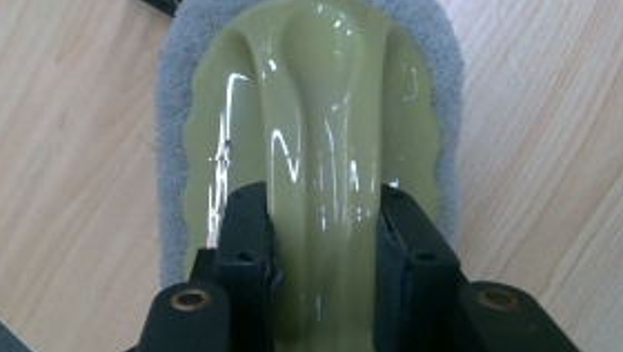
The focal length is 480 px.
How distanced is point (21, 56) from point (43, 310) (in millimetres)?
166

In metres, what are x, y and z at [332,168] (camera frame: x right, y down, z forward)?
(0.004, -0.001, 0.089)

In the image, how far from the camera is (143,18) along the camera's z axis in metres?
0.284

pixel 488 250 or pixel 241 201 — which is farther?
pixel 488 250

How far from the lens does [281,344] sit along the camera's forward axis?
0.087m

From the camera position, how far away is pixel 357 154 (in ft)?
0.292

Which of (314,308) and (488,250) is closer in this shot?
(314,308)

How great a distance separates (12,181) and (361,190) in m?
0.291

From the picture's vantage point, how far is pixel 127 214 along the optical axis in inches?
10.79

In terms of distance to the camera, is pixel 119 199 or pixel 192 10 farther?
pixel 119 199

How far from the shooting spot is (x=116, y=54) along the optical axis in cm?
28.6

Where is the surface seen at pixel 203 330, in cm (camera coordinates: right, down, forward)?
(-1.5, 2.1, 6.3)

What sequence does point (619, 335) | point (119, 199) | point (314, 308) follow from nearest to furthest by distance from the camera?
1. point (314, 308)
2. point (619, 335)
3. point (119, 199)

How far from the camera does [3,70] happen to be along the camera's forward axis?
1.004 feet

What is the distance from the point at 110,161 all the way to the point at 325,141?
0.228m

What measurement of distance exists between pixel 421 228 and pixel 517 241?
16.3 centimetres

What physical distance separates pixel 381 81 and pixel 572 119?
0.172 m

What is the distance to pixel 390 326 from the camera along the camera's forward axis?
0.081m

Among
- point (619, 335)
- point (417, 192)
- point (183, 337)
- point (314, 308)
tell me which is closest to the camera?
point (183, 337)

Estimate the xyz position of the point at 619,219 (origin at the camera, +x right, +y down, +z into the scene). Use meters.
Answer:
(0.133, 0.019, 0.221)

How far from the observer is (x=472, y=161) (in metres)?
0.236

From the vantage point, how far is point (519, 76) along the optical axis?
23.5cm

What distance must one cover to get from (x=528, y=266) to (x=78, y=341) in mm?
249
